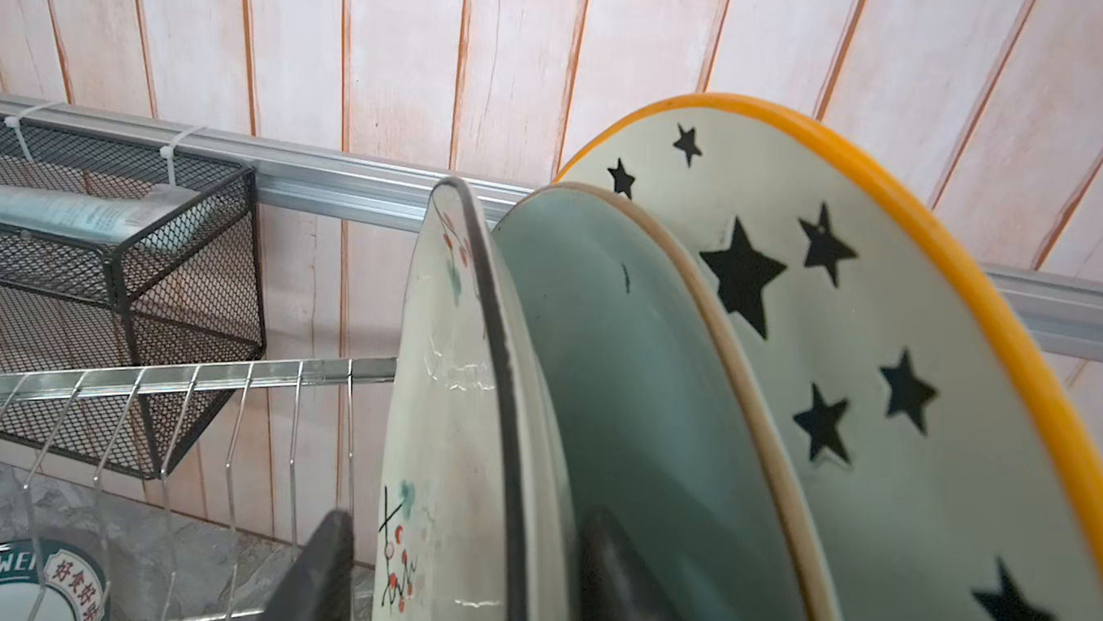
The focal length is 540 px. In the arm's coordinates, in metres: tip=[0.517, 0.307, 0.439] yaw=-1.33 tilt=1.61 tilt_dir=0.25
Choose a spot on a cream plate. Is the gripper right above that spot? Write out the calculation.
Cream plate: at (992, 575)
Spot straight below the gripper: (474, 540)
Error right in the picture ≈ 0.071 m
Error up in the picture ≈ -0.015 m
Picture right, in the arm's axes = (cos(yaw), sin(yaw)) = (cos(-1.33), sin(-1.33)) = (0.238, -0.971)
Picture up, in the arm's axes = (-sin(yaw), cos(yaw)) = (0.971, 0.238)
Move = error right × picture right + error up × picture up = 0.071 × (0.238, -0.971) + (-0.015) × (0.971, 0.238) = (0.002, -0.073) m
New position = tip + move = (0.517, 0.307) + (0.002, -0.073) = (0.519, 0.234) m
Length of the move = √(0.002² + (-0.073)²) = 0.073 m
Lined up (within 0.02 m)? 0.073 ≥ 0.02, so no
